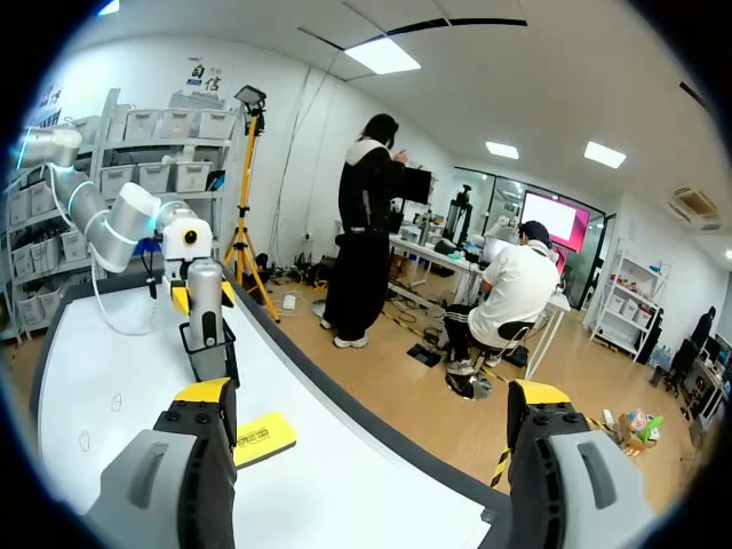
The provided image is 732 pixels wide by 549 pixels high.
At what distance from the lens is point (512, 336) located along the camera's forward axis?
3.875ft

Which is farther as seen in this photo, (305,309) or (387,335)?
(305,309)

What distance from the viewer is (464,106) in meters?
2.553

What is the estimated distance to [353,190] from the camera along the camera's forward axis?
4.692 ft

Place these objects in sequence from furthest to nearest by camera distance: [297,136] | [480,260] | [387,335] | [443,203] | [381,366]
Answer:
[443,203], [297,136], [387,335], [480,260], [381,366]

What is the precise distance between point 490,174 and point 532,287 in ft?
16.361

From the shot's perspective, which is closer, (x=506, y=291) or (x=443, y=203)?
(x=506, y=291)

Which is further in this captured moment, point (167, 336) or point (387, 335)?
point (387, 335)

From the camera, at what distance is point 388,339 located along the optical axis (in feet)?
6.430

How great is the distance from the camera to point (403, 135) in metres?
3.622

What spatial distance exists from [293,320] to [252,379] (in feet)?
5.449

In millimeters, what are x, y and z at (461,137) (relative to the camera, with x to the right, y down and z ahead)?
(1707, -2697, 3786)

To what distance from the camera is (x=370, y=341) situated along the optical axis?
74.26 inches

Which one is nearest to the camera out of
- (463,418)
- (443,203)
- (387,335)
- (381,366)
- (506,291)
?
(506,291)

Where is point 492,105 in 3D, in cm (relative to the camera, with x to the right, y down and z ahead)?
(157.7, -227.3, 224.7)

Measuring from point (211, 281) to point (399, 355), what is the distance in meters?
1.686

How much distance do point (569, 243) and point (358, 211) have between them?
1651mm

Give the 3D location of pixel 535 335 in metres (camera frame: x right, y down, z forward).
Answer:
(2.063, 0.702, 2.466)

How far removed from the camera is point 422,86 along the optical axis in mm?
2305

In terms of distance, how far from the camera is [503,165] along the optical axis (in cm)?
447.5

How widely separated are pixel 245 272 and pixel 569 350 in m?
3.826

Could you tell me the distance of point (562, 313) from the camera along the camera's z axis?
1.257m

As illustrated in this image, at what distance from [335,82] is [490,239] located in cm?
267.4
